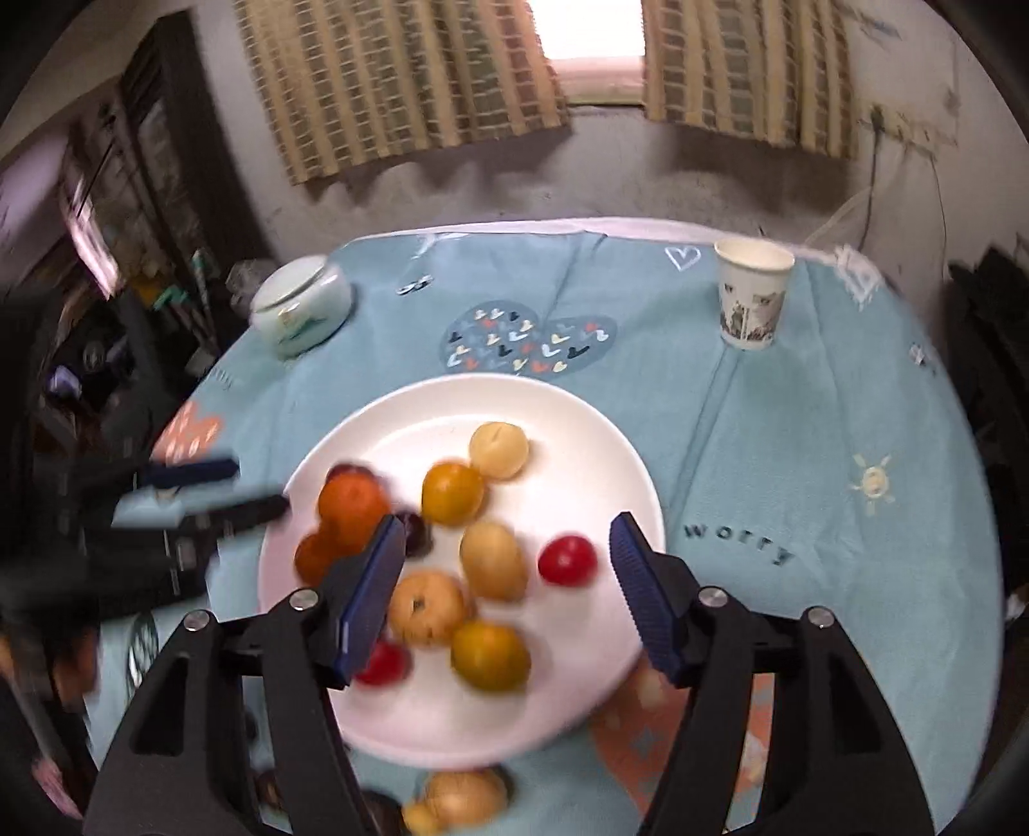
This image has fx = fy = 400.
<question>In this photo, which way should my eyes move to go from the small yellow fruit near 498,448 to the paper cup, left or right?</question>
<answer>Right.</answer>
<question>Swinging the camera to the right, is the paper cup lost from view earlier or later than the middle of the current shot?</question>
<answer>Later.</answer>
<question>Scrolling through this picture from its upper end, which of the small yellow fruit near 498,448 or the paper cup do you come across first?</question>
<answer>The paper cup.</answer>
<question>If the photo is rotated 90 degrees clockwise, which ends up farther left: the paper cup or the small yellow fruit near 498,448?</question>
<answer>The small yellow fruit.</answer>
